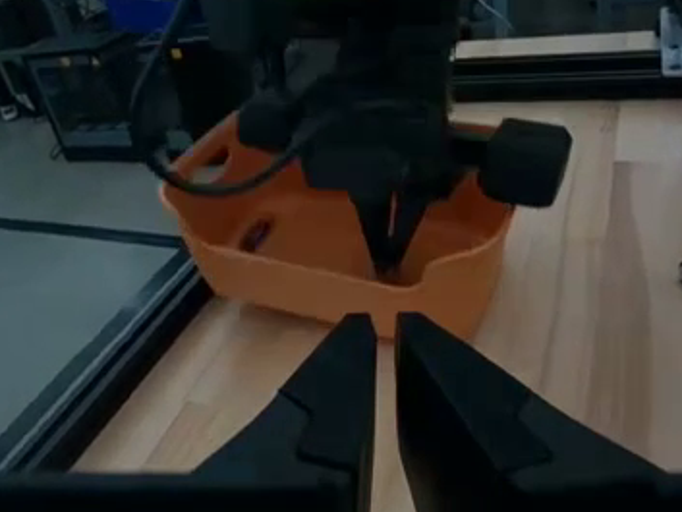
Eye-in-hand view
Distance from the claw tips to the orange bin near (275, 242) is estimated at 348 millimeters.
